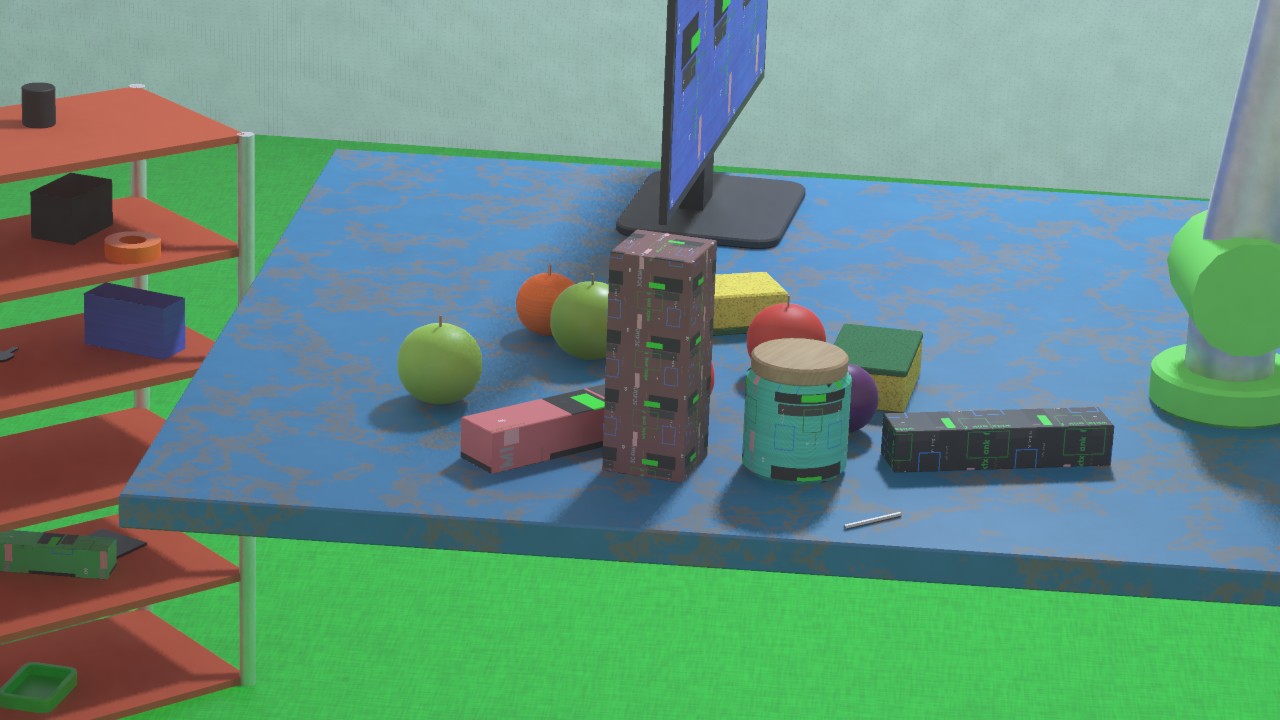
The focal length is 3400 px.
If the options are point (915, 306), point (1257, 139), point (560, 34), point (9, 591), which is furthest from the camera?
point (560, 34)

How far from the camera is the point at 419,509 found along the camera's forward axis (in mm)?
2754

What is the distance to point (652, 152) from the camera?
6453mm

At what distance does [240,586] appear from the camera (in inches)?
164.65

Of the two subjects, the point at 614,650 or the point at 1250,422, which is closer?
the point at 1250,422

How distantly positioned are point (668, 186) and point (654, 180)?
37.1 cm

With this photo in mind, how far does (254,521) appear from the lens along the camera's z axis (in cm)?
275.8

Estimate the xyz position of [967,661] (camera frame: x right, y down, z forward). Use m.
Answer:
(0.421, 0.388, 4.371)

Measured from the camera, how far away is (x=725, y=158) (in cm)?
644.0

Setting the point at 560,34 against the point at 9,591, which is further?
the point at 560,34

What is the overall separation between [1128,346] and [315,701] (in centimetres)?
138.5

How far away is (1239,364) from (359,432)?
30.61 inches

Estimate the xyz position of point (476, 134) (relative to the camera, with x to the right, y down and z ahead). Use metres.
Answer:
(-0.312, -0.430, 6.481)

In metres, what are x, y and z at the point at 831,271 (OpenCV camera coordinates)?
(0.190, -0.088, 3.375)

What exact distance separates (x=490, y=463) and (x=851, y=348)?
390mm

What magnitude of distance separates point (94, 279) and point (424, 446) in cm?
113.8

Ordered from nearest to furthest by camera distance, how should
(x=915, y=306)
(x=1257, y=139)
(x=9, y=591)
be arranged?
(x=1257, y=139), (x=915, y=306), (x=9, y=591)

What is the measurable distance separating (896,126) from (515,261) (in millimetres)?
3091

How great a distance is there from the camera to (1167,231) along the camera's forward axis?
354.1 cm

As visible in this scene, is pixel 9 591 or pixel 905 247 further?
pixel 9 591

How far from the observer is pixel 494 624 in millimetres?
4426

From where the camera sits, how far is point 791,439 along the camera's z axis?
2.81 meters

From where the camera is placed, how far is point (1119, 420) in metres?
3.01
